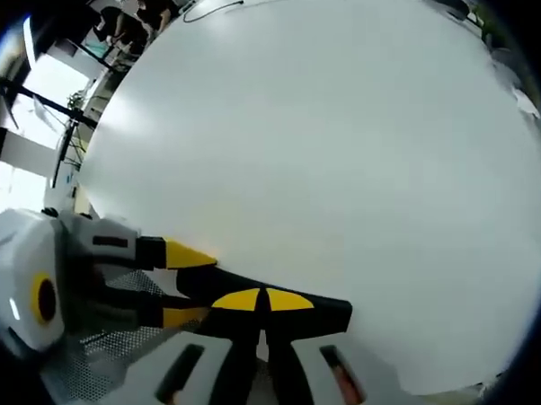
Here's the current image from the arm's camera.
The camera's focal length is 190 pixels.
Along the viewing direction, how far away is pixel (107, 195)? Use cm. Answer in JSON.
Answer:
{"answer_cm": 27.1}
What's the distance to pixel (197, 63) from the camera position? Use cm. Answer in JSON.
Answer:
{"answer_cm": 24.9}
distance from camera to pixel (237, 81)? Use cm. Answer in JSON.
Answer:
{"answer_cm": 20.0}
